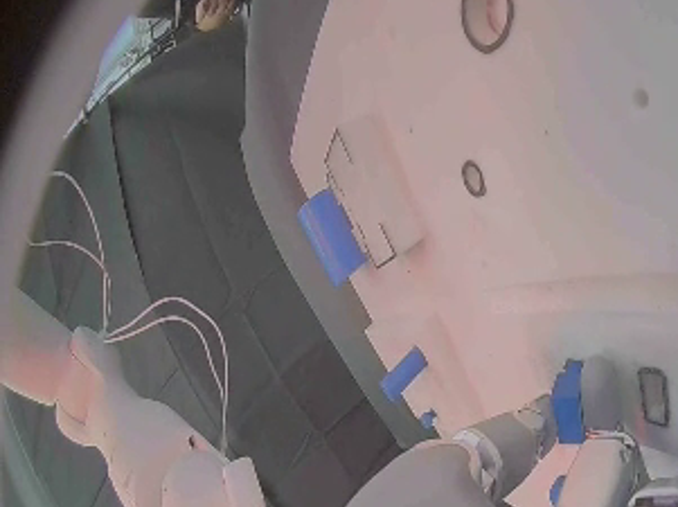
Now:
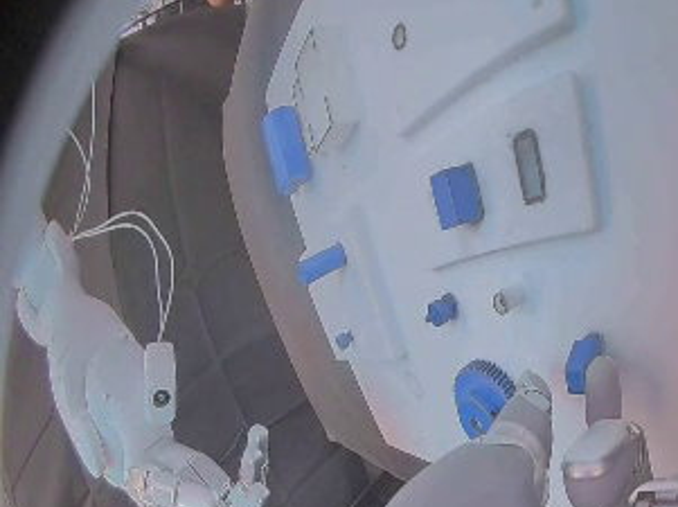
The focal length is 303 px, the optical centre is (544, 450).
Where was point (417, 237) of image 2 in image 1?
[513, 377]
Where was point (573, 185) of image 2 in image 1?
out of view
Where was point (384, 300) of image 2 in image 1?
[473, 403]
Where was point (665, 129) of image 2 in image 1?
out of view
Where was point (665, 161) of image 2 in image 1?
out of view
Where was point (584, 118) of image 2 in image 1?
out of view
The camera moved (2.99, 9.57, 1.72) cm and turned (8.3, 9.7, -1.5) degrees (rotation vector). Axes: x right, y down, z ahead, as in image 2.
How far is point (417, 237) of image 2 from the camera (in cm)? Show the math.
Same point in image 1: (513, 377)
Lens distortion: too large to triangulate
Estimated depth ≈ 16.3 cm
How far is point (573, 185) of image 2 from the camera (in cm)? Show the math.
Same point in image 1: out of view, so can't triangulate
Estimated depth ≈ 10.5 cm
